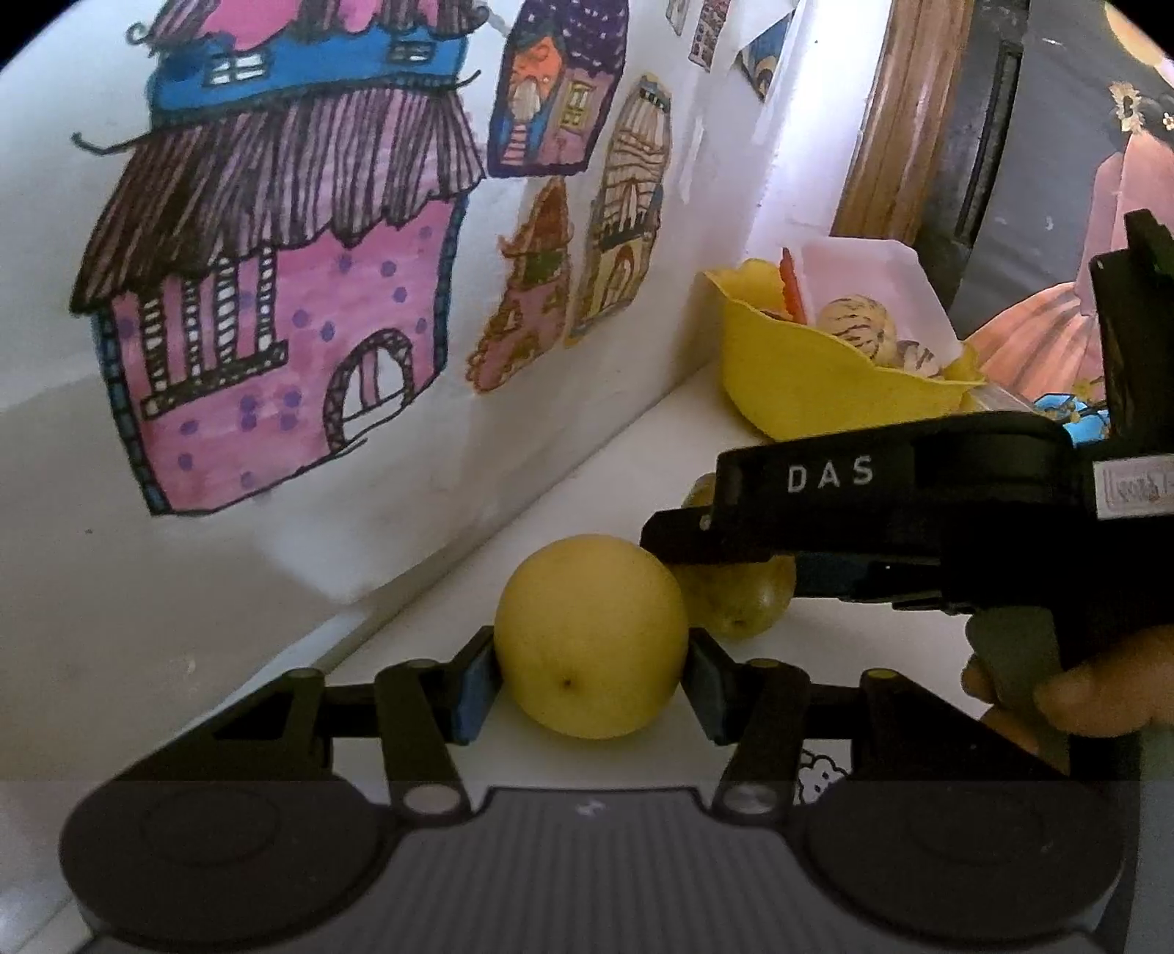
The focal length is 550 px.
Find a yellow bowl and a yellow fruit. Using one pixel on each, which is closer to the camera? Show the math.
Yellow bowl: at (797, 382), depth ≈ 30.3 cm
Yellow fruit: at (588, 624), depth ≈ 12.2 cm
Comparison: 12.2 < 30.3
Closer: yellow fruit
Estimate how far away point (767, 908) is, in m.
0.039
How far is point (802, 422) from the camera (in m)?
0.319
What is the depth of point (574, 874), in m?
0.046
